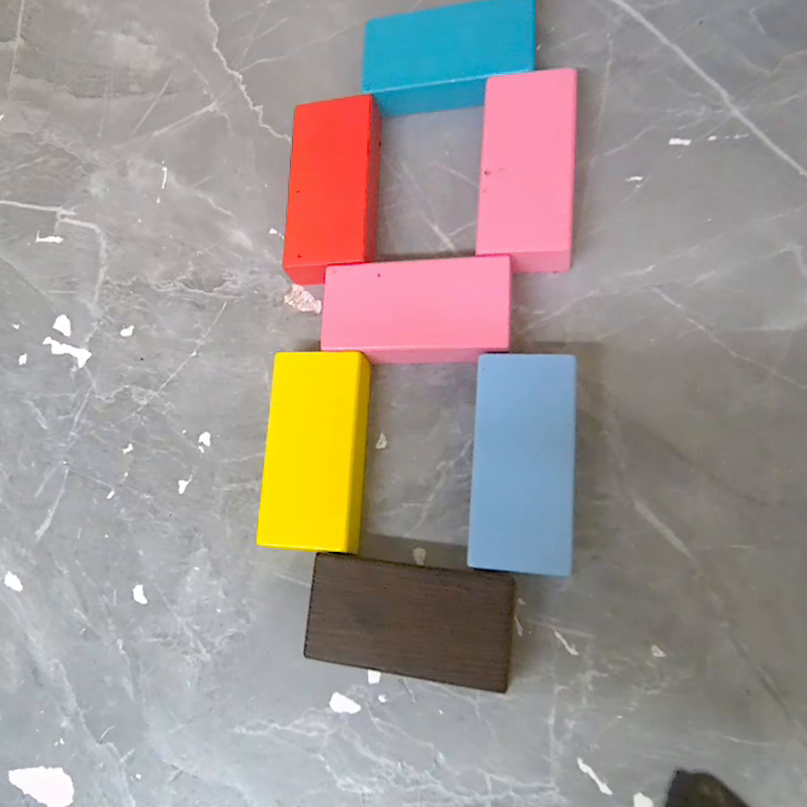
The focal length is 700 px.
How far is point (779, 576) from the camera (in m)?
0.189
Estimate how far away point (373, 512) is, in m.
0.225
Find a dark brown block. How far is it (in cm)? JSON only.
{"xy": [409, 622], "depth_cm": 20.0}
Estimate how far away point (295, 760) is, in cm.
21.4
